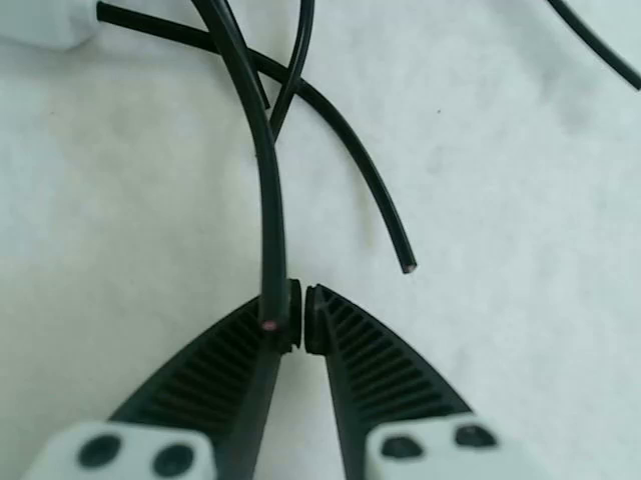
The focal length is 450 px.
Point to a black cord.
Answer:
(268, 249)

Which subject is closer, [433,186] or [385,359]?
[385,359]

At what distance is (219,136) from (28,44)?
0.07 m

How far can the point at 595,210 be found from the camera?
149mm

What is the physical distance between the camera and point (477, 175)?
0.15m

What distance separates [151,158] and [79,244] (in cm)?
3.6

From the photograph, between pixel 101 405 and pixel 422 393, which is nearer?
pixel 422 393

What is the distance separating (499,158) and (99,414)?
0.15 meters

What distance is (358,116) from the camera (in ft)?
0.50

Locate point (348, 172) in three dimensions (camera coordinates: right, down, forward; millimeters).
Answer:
(6, -23, 150)

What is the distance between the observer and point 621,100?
0.491ft

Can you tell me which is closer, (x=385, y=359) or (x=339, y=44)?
(x=385, y=359)

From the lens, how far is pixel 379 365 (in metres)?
0.10

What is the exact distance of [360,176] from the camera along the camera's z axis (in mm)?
150

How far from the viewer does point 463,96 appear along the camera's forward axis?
0.15 metres

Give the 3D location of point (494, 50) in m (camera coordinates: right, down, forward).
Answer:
(0.055, -0.064, 0.152)

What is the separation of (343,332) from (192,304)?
5.8cm

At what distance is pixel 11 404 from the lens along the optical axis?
0.14 m
